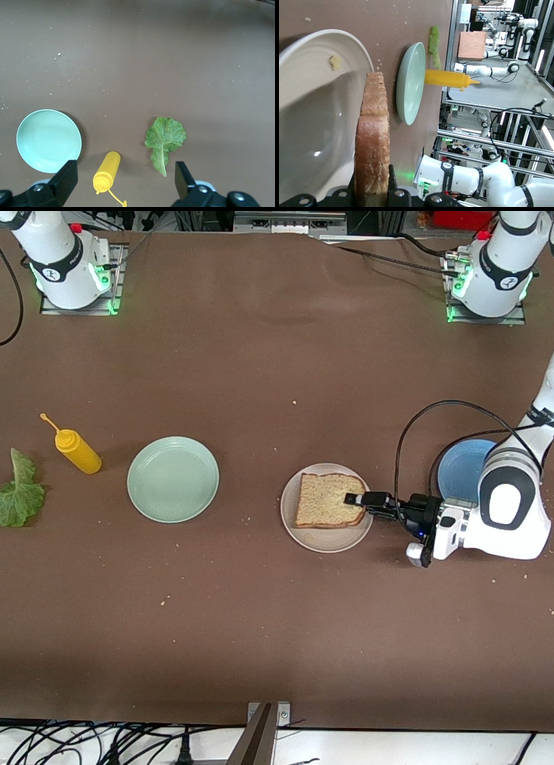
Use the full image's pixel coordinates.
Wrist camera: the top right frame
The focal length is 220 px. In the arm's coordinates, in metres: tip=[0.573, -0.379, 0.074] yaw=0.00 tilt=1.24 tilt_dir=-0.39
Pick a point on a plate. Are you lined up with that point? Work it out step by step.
Plate: pixel (280, 126)
Going straight down, the gripper lands at: (298, 154)
Error right in the image ~ -0.009 m
Error up in the image ~ 0.035 m
Image right, in the arm's axes = (cos(yaw), sin(yaw)) = (cos(0.00), sin(0.00)) = (1.000, 0.000)
Image up, in the arm's axes = (-sin(yaw), cos(yaw)) = (0.000, 1.000)
Move = error right * image right + error up * image up = -0.009 * (1.000, 0.000) + 0.035 * (0.000, 1.000) = (-0.009, 0.035) m
Goal = tip + move = (0.573, -0.379) + (-0.009, 0.035) = (0.564, -0.344) m
Distance to move = sqrt((-0.009)**2 + 0.035**2) = 0.036 m
Lined up (within 0.02 m)? 0.036 >= 0.02, so no
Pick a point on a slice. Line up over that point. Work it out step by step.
Slice: pixel (373, 126)
Going straight down, the gripper lands at: (298, 154)
Error right in the image ~ -0.016 m, after correcting for the viewing angle (in raw pixels, the point is right of the landing spot)
Error up in the image ~ 0.058 m
Image right, in the arm's axes = (cos(yaw), sin(yaw)) = (cos(0.00), sin(0.00)) = (1.000, 0.000)
Image up, in the arm's axes = (-sin(yaw), cos(yaw)) = (0.000, 1.000)
Move = error right * image right + error up * image up = -0.016 * (1.000, 0.000) + 0.058 * (0.000, 1.000) = (-0.016, 0.058) m
Goal = tip + move = (0.573, -0.379) + (-0.016, 0.058) = (0.557, -0.321) m
Distance to move = sqrt((-0.016)**2 + 0.058**2) = 0.060 m
Lined up before the move (within 0.02 m)? 0.060 >= 0.02, so no
